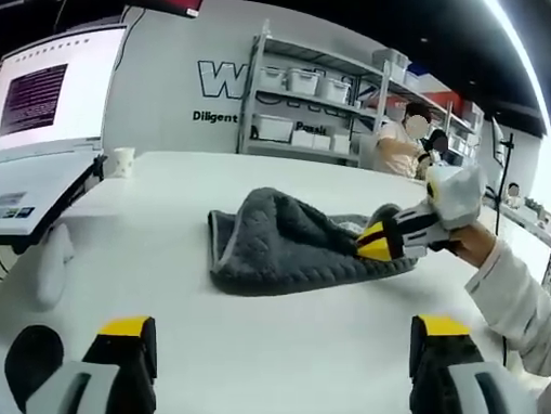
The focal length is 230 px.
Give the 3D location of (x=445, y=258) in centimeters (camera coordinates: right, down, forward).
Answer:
(37.9, 10.8, 39.8)

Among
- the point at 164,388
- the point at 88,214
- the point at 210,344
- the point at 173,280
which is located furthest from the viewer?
the point at 88,214

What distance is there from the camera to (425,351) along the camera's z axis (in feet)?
0.21

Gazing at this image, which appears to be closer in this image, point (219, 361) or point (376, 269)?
point (219, 361)

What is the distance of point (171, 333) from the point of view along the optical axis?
185 mm

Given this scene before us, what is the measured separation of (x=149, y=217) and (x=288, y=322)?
33.3 cm

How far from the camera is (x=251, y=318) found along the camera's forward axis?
226 mm

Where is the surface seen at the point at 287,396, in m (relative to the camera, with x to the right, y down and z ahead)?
(0.009, 0.156, 0.142)

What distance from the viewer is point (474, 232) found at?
21.4 centimetres

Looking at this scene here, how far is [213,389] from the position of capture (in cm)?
13.9

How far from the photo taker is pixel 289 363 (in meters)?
0.17

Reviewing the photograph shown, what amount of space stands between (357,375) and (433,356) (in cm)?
14.7

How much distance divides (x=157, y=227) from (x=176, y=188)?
0.23m

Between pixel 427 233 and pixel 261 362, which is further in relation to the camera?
pixel 427 233

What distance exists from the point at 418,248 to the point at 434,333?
0.741 feet

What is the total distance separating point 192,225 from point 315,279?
0.24 metres

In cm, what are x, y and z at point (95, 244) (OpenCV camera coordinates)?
(-29.9, 5.5, 28.9)

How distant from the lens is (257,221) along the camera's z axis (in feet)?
0.97

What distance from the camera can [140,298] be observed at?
0.713 ft

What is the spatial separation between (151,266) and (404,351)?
337mm

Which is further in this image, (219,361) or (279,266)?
(279,266)

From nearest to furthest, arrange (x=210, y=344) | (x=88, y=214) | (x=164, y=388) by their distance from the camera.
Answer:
(x=164, y=388)
(x=210, y=344)
(x=88, y=214)

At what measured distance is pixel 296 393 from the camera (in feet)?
0.47
